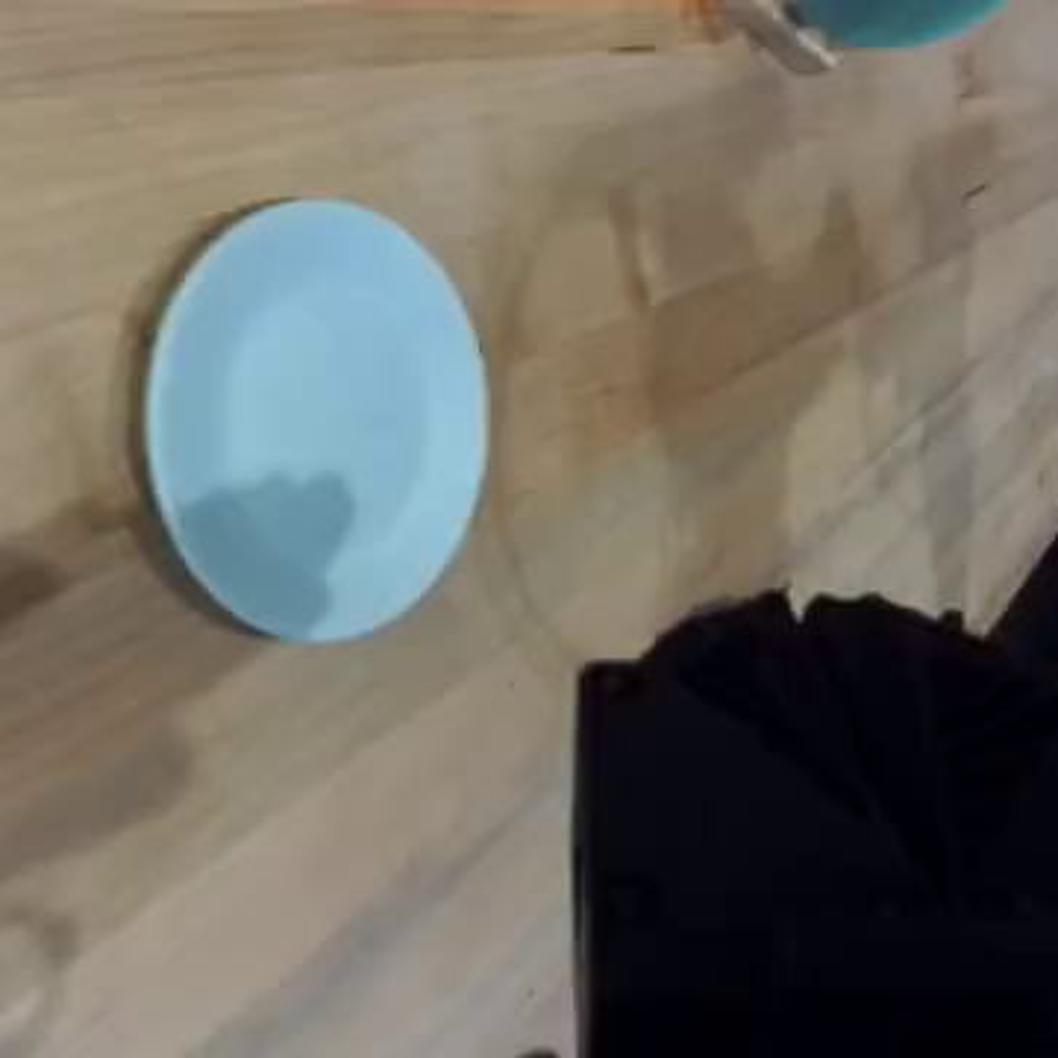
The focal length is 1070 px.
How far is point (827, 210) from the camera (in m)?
0.529
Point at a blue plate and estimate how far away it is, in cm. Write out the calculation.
Pixel: (315, 407)
Opposite edges: (315, 204), (315, 639)
Apparent size = 639 - 204 = 435 px
True size ~ 11.2 cm
Distance = focal length * true size / apparent size = 1070 * 11.2 / 435 = 27.5 cm
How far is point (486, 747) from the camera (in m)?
0.360
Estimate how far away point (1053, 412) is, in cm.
93.9
